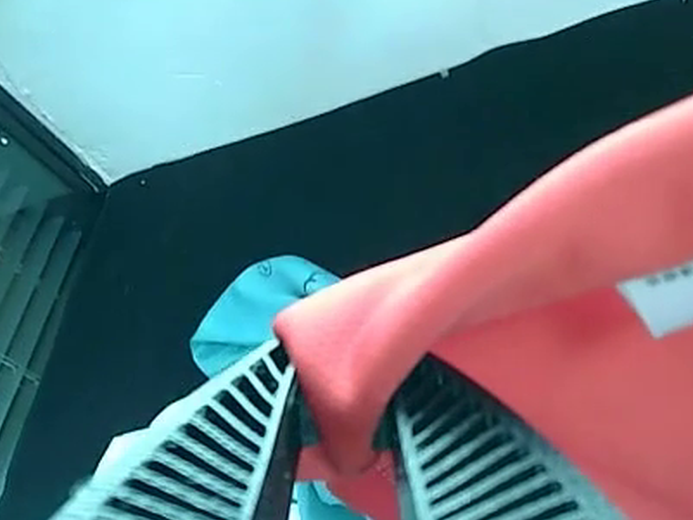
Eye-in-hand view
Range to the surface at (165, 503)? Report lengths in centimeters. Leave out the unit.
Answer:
9.4
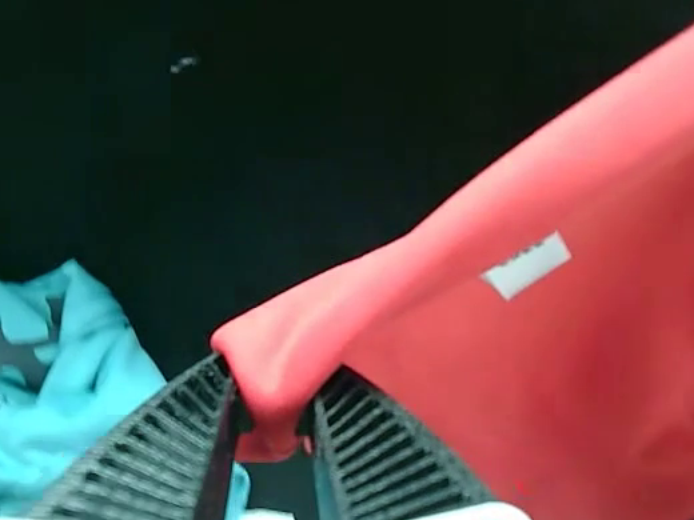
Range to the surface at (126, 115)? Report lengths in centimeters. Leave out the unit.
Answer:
36.7
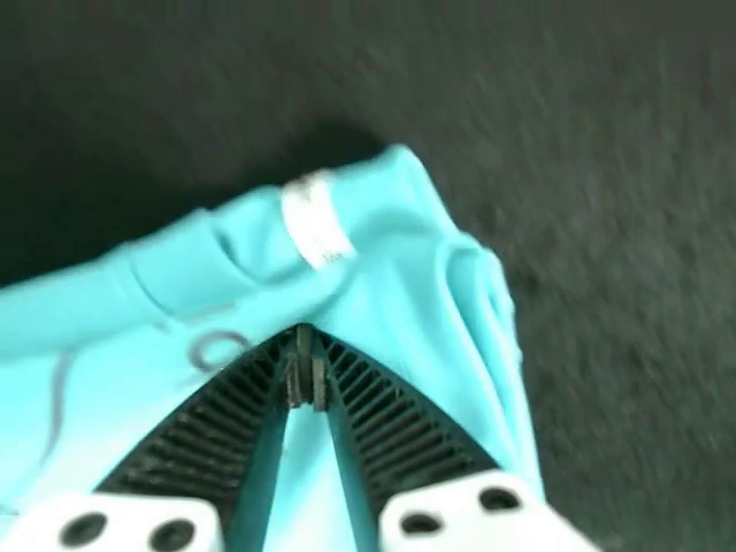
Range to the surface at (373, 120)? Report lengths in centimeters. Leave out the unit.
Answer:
15.4
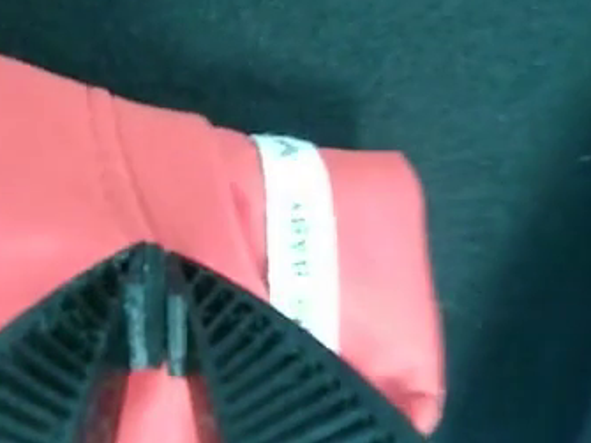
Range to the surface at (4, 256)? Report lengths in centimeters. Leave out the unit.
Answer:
13.5
